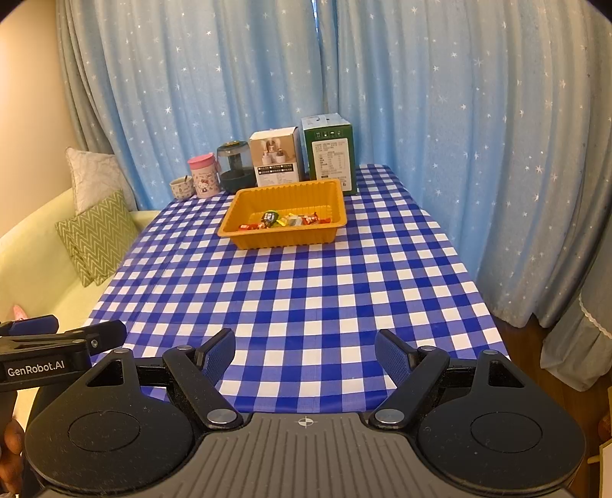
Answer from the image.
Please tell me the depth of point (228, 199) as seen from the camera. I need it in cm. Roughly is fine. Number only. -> 90
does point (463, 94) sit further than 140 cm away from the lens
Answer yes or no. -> No.
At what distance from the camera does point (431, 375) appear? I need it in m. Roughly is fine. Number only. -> 0.07
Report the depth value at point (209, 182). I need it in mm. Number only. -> 916
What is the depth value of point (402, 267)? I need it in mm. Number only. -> 526
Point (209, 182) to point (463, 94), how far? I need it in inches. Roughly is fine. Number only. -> 37
